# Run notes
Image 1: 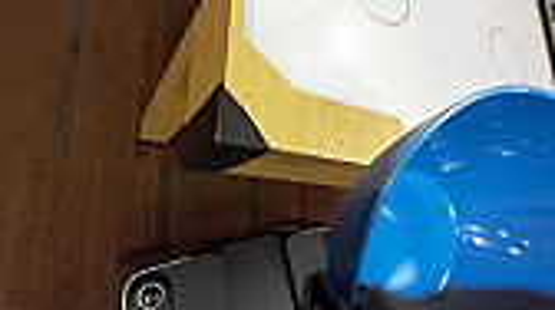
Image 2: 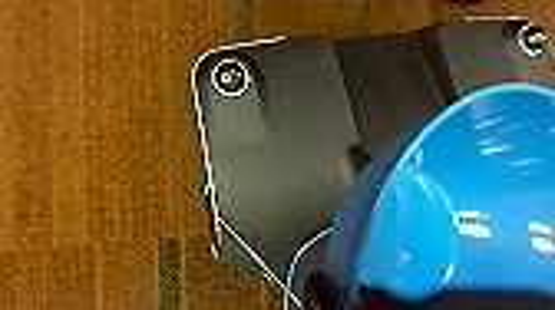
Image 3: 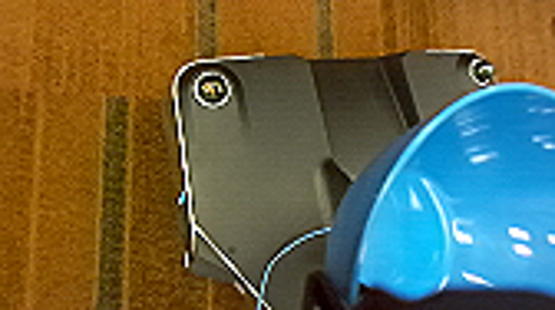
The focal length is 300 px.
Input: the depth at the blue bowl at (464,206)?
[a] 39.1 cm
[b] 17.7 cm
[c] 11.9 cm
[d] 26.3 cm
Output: [b]
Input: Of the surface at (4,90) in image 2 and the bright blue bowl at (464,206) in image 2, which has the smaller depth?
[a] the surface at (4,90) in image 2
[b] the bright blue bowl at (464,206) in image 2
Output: [b]
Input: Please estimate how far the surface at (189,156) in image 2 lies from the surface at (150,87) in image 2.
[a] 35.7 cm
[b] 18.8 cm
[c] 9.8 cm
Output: [b]
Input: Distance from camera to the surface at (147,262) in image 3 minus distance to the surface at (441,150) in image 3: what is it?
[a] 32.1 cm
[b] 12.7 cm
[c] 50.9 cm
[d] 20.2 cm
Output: [c]
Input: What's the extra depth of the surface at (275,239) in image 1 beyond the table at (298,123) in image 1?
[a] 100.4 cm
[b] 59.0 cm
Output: [b]
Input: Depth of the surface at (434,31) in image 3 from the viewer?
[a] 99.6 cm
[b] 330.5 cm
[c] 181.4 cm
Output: [a]
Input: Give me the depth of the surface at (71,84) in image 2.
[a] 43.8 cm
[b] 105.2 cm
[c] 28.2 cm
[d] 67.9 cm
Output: [d]
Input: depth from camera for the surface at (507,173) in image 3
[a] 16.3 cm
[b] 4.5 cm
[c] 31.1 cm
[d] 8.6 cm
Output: [a]
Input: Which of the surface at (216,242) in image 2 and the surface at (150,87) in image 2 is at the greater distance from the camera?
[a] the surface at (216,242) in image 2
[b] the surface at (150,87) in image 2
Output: [b]
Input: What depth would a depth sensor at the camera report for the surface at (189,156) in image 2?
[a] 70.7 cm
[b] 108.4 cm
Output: [a]
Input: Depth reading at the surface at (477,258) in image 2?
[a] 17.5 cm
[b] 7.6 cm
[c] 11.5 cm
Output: [a]
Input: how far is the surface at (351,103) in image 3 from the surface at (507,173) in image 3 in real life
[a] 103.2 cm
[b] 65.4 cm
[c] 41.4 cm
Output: [c]
